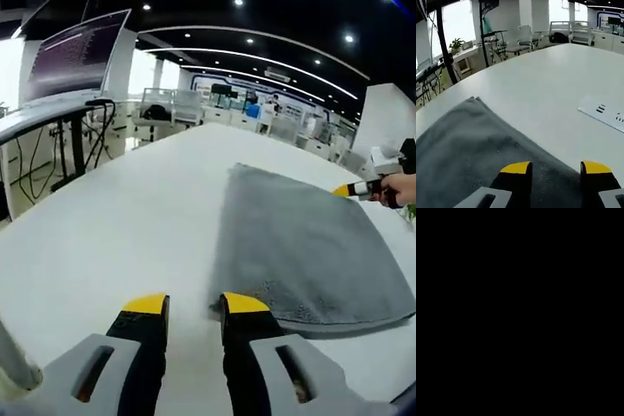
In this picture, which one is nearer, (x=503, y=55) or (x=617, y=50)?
(x=617, y=50)

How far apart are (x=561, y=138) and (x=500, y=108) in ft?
0.467

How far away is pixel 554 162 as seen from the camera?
13.4 centimetres

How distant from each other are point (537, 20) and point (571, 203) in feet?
15.007

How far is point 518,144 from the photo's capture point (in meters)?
0.169

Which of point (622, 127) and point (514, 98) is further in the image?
point (514, 98)

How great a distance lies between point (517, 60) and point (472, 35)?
444.1 centimetres

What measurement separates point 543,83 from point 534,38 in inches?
132.71

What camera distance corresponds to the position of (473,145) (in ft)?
0.604

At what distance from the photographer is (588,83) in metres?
0.267

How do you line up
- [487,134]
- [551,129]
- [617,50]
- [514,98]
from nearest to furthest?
[551,129] < [487,134] < [514,98] < [617,50]

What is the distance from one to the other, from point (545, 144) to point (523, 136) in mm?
36

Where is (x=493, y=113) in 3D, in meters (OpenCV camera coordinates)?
(-0.054, 0.018, 0.243)

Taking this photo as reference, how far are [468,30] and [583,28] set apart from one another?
3.862 m

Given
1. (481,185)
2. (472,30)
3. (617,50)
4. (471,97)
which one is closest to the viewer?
(481,185)

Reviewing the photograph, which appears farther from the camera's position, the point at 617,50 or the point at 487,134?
the point at 617,50

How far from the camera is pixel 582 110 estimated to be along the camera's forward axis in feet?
0.638

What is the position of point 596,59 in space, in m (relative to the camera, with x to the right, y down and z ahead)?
(0.310, -0.199, 0.411)

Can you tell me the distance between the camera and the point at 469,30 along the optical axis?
3.619 meters

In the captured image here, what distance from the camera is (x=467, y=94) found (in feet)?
1.145

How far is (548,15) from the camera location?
3.528 meters

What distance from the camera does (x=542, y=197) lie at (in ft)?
0.333

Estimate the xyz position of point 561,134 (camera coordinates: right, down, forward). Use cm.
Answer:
(6.0, 4.6, 16.7)
